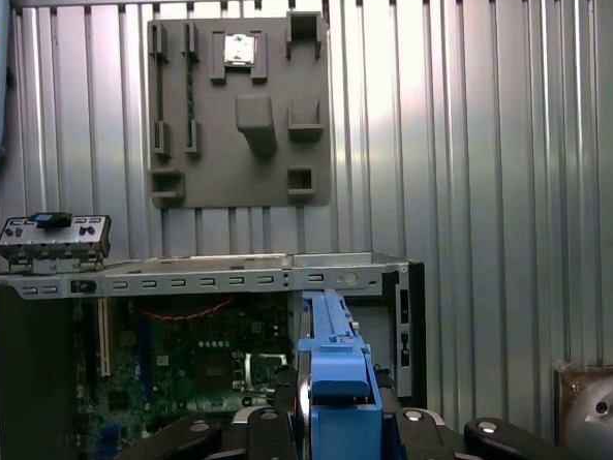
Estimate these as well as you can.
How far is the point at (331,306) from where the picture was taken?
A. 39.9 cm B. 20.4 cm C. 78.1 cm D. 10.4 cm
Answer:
B. 20.4 cm
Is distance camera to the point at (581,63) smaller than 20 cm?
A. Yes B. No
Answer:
B. No
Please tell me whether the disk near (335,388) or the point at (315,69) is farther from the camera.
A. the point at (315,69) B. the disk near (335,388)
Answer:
A. the point at (315,69)
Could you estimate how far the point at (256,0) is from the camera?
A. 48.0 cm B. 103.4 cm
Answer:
A. 48.0 cm
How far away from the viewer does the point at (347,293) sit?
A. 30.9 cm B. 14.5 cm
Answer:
A. 30.9 cm
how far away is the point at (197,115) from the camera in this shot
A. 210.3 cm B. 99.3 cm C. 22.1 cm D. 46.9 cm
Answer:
D. 46.9 cm
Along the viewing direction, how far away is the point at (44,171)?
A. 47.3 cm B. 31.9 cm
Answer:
A. 47.3 cm
